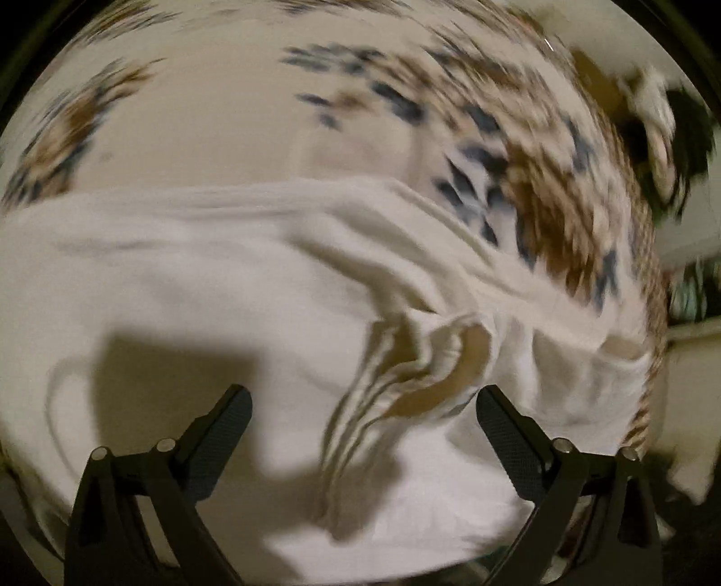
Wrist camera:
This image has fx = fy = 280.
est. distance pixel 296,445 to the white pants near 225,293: 86 millimeters
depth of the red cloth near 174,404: not found
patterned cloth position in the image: 203,122
